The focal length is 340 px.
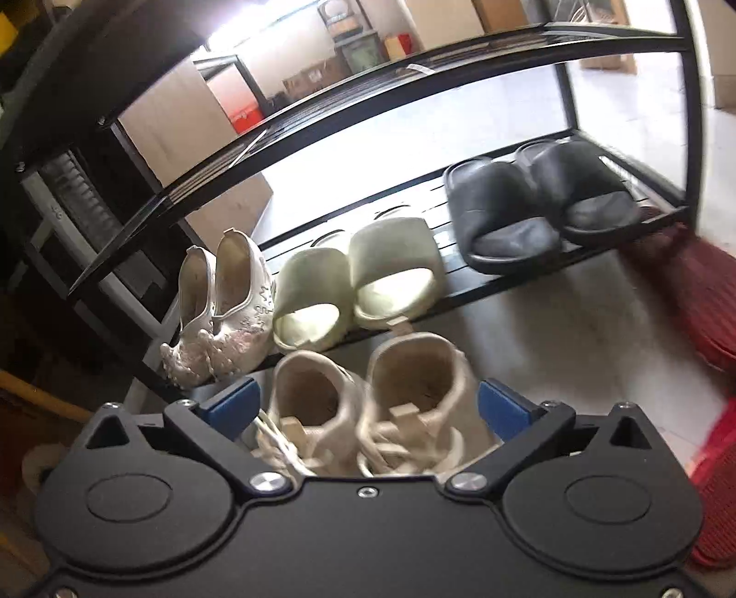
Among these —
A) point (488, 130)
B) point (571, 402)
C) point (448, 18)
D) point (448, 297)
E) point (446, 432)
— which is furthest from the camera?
point (448, 18)

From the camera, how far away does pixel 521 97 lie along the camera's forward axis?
86.5 centimetres

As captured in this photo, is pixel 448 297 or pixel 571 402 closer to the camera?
pixel 571 402

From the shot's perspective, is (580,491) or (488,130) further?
(488,130)

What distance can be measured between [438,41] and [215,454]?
2636mm

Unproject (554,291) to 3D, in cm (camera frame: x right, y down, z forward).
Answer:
(20.6, -1.2, 34.7)

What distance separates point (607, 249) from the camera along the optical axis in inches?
11.48

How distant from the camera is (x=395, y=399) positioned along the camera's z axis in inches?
10.54

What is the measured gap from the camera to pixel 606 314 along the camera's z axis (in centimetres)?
29.7

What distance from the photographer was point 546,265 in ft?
1.03

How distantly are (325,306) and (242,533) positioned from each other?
329 mm

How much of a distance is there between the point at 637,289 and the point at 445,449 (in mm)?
287

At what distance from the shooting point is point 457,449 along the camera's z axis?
0.19m

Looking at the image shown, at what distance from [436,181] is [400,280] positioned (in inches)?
11.12

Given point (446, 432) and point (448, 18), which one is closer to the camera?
point (446, 432)

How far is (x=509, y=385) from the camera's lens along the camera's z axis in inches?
11.83

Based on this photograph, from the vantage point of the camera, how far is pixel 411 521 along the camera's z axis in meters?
0.05

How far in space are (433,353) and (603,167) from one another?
293 millimetres

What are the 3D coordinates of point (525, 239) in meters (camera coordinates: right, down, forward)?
(0.157, -0.063, 0.323)

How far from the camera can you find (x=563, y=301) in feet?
1.09

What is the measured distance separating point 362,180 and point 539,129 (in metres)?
0.46

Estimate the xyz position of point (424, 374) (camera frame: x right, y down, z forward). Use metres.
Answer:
(0.043, 0.059, 0.272)

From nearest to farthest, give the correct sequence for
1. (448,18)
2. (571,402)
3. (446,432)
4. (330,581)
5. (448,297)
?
(330,581) < (446,432) < (571,402) < (448,297) < (448,18)
